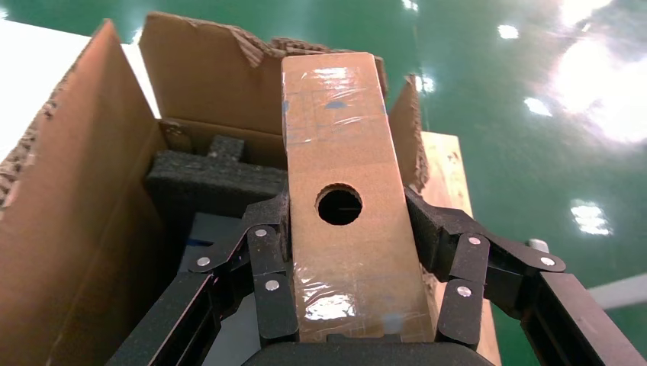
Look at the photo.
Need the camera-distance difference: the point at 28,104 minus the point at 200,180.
I'd say 80 millimeters.
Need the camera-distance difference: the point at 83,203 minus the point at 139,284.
I'd say -122 millimeters.
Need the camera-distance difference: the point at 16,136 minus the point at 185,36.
I'd say 149 millimeters.
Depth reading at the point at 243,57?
It's roughly 321 millimeters from the lens.
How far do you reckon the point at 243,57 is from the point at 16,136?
approx 375 millimeters
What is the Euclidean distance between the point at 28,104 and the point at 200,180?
The distance is about 312 millimeters.
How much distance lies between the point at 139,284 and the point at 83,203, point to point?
It's about 164 millimeters.
